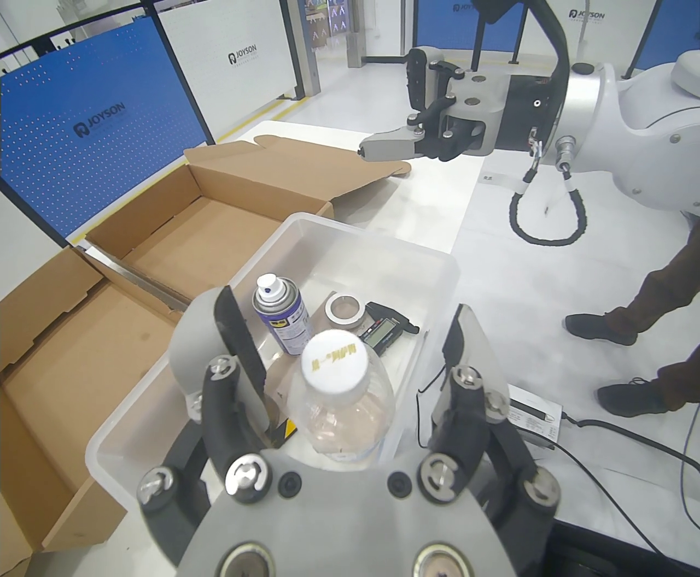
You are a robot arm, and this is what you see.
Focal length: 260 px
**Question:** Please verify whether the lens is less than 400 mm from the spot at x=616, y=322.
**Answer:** no

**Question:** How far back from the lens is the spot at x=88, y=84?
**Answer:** Maybe 1495 mm.

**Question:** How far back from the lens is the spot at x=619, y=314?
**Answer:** That's 895 mm.

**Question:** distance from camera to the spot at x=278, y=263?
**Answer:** Maybe 308 mm.

